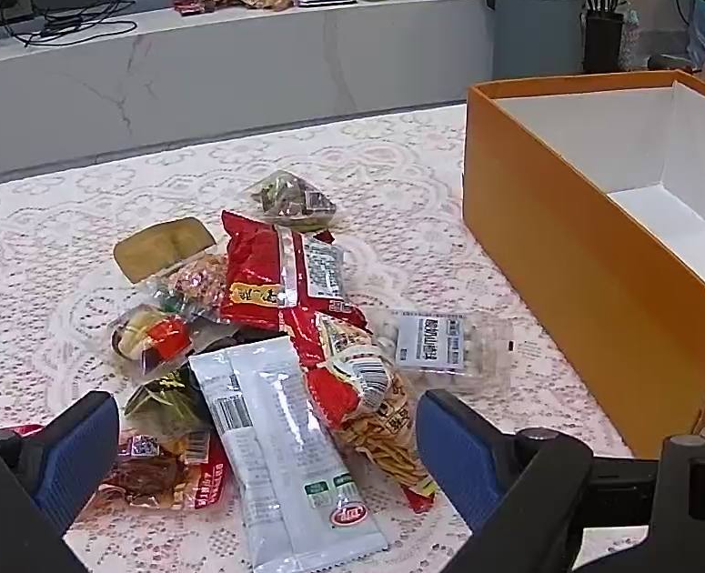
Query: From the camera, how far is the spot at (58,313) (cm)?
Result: 45.5
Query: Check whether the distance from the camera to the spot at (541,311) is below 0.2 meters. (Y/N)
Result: N
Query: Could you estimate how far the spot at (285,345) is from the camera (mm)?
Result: 378
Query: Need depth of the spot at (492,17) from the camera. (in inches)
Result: 67.4
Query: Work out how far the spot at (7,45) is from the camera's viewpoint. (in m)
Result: 1.485
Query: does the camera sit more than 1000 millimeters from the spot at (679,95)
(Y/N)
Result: N
